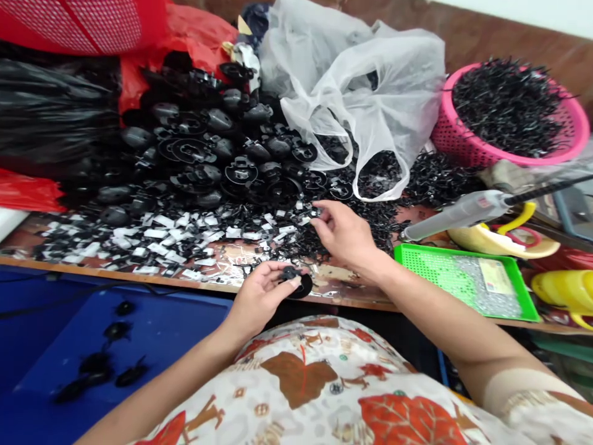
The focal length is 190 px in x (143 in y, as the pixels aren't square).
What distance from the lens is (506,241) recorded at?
0.316m

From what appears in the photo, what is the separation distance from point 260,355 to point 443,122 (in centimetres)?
65.7

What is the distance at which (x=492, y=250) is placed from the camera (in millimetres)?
332

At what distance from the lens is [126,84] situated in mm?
324

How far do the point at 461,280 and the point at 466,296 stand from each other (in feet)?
0.121

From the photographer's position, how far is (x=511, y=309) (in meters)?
0.333

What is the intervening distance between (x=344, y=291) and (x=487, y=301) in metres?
0.276

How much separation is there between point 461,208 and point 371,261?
0.145 metres

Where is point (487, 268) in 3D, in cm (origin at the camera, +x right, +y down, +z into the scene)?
(39.6, 12.6, 36.7)

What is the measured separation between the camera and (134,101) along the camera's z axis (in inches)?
13.42

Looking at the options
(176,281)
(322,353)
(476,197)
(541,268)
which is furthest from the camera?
(541,268)

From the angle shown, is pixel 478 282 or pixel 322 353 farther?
pixel 478 282

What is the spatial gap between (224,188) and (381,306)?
0.391 metres

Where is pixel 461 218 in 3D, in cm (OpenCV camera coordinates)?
(21.4, -0.6, 23.1)

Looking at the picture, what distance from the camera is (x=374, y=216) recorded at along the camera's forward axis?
1.357ft

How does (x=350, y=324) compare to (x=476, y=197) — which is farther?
(x=350, y=324)

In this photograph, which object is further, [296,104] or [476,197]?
[296,104]

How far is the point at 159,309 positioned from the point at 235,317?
0.698 meters

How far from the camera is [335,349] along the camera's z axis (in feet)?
0.796

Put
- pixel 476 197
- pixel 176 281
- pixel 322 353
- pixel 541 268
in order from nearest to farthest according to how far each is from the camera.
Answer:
pixel 476 197
pixel 322 353
pixel 176 281
pixel 541 268

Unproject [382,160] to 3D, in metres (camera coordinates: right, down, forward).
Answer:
(0.199, -0.191, 0.426)

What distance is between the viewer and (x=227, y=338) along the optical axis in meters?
0.238

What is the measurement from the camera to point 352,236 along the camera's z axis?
0.255 metres
